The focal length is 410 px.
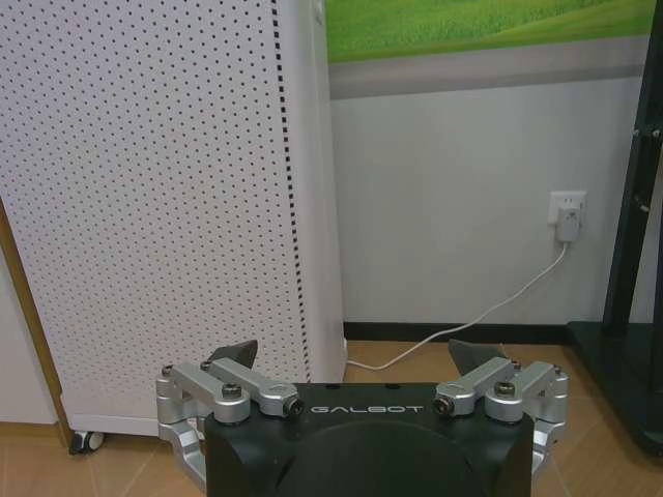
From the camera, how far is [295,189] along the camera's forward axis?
24.64 inches

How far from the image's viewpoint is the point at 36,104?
64.0cm

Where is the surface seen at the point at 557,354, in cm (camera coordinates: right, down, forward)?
(61.8, 27.1, 111.4)

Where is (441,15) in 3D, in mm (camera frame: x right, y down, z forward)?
(254, -561, 942)

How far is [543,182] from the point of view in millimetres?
1027

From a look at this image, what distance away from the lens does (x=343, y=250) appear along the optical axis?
1.166 meters

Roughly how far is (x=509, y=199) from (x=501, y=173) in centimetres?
7.1

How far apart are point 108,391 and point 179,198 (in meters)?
0.454

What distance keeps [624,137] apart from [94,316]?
122.6 cm

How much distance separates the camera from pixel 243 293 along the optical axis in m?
0.690

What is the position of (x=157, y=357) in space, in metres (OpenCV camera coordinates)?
(-0.329, 0.192, 0.767)

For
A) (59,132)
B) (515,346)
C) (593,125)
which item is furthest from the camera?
(515,346)

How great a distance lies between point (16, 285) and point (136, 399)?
31.2 centimetres

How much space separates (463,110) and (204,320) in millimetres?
777

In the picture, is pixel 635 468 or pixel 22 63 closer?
pixel 22 63

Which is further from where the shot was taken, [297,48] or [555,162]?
[555,162]

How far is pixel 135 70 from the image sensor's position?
597 mm

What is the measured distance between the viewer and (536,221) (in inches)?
41.74

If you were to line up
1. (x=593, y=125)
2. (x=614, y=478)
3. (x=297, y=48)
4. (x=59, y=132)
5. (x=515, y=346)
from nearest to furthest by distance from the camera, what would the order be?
(x=297, y=48)
(x=59, y=132)
(x=614, y=478)
(x=593, y=125)
(x=515, y=346)

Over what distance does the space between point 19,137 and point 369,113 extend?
732 millimetres

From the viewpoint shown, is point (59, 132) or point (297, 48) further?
point (59, 132)

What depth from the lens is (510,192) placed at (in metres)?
1.047

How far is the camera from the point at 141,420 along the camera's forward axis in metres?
0.826
